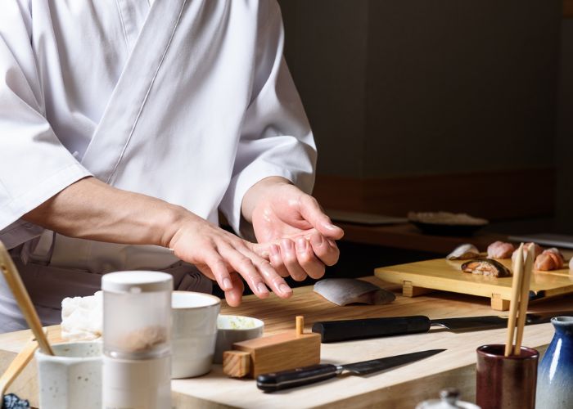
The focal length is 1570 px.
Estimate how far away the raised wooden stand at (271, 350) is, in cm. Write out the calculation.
Opposite edges: (222, 360), (320, 336)
Actual size ≈ 10.5 cm
Size in pixels = √((320 − 222)² + (360 − 336)²) = 101 px
Distance = focal length × actual size ÷ size in pixels = 1570 × 10.5 ÷ 101 = 163.2 cm
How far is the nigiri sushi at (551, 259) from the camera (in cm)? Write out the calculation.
Opposite edges: (535, 260), (564, 260)
Actual size ≈ 4.3 cm
Size in pixels = 564 − 535 = 29 px
Distance = focal length × actual size ÷ size in pixels = 1570 × 4.3 ÷ 29 = 232.8 cm
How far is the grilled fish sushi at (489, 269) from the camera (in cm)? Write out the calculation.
Opposite edges: (461, 265), (511, 273)
Actual size ≈ 7.1 cm
Size in pixels = √((511 − 461)² + (273 − 265)²) = 51 px
Distance = focal length × actual size ÷ size in pixels = 1570 × 7.1 ÷ 51 = 218.6 cm
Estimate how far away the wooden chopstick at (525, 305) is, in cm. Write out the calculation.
Opposite edges: (529, 243), (518, 353)
Actual size ≈ 11.2 cm
Size in pixels = √((529 − 518)² + (353 − 243)²) = 111 px
Distance = focal length × actual size ÷ size in pixels = 1570 × 11.2 ÷ 111 = 158.4 cm
